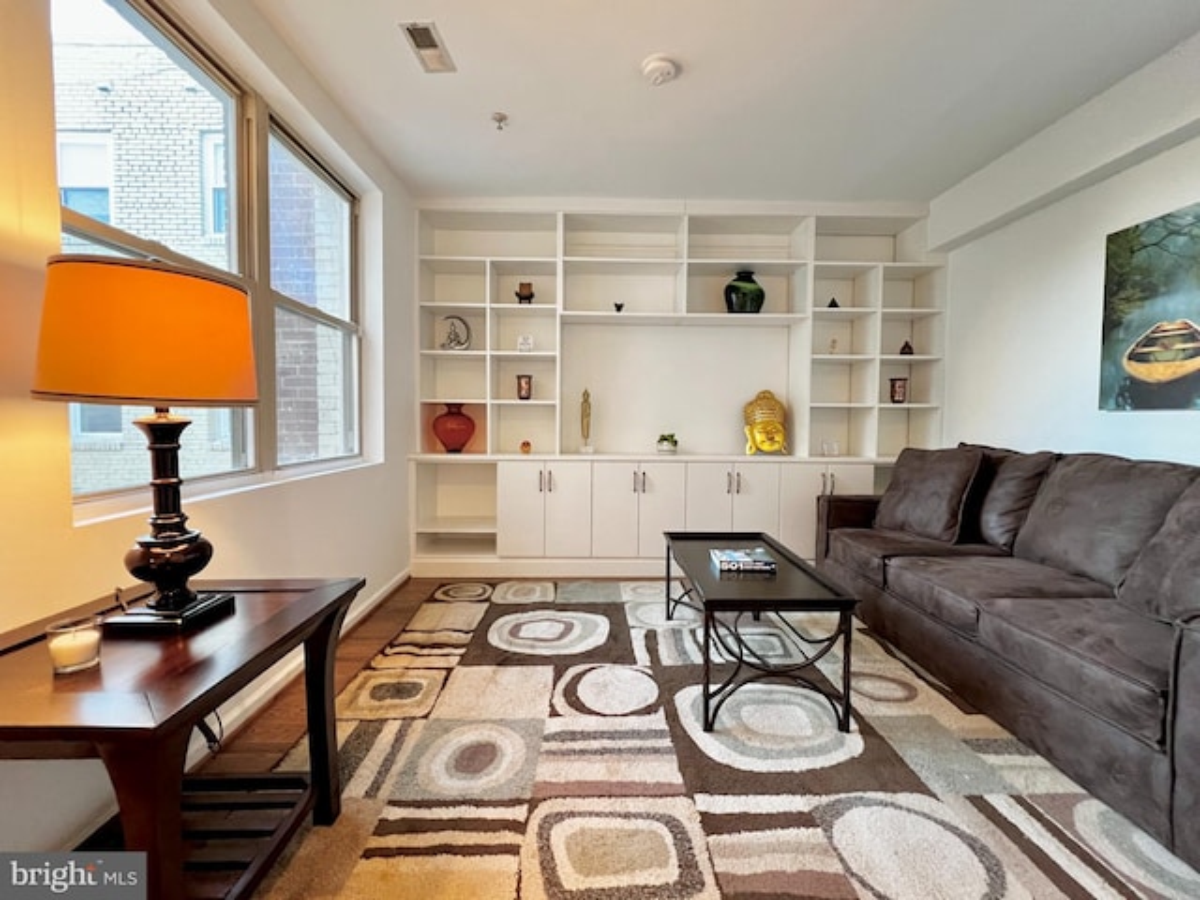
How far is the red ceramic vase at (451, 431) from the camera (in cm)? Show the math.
Edges: (453, 403), (453, 453)
True span ≈ 35.8 cm
Span in the image = 453 - 403 = 50 px
Focal length ≈ 530 px
Distance from the camera = focal length × true span / span in the image = 530 × 35.8 / 50 = 379.5 cm
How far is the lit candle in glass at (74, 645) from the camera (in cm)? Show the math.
Edges: (73, 620), (73, 673)
True span ≈ 9.4 cm
Span in the image = 673 - 620 = 53 px
Distance from the camera = focal length × true span / span in the image = 530 × 9.4 / 53 = 94.0 cm
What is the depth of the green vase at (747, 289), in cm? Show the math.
Edges: (744, 270), (744, 314)
True span ≈ 31.2 cm
Span in the image = 314 - 270 = 44 px
Distance from the camera = focal length × true span / span in the image = 530 × 31.2 / 44 = 375.8 cm
